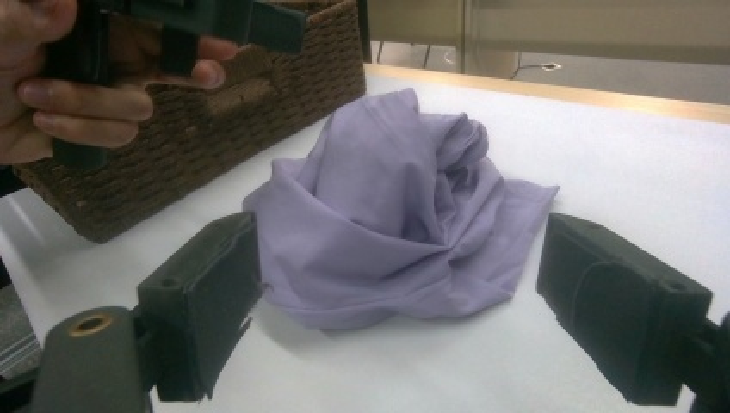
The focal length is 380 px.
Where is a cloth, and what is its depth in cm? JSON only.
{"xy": [396, 197], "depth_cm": 19.7}
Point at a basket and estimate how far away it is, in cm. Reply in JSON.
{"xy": [214, 112], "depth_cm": 37.1}
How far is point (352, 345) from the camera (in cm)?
21.9
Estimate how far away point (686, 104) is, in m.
0.421
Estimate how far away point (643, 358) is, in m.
0.065
